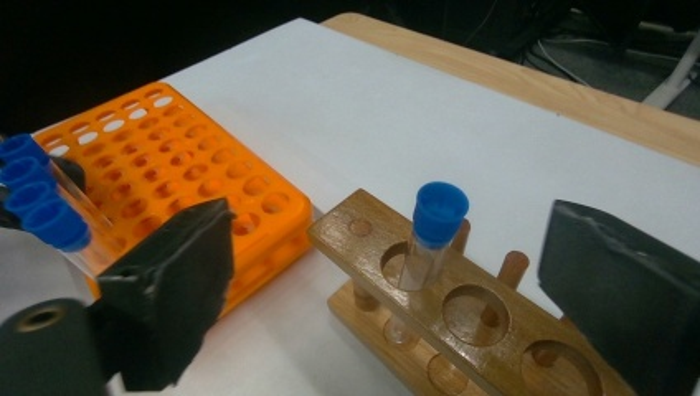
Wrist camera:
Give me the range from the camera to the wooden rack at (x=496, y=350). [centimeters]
11.7cm
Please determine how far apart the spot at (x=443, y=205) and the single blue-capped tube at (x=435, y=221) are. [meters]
0.009m
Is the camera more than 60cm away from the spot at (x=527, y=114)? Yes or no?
no
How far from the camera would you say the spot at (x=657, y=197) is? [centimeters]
25.7cm
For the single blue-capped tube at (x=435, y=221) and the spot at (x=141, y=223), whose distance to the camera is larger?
the spot at (x=141, y=223)
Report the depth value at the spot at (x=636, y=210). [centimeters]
25.1cm
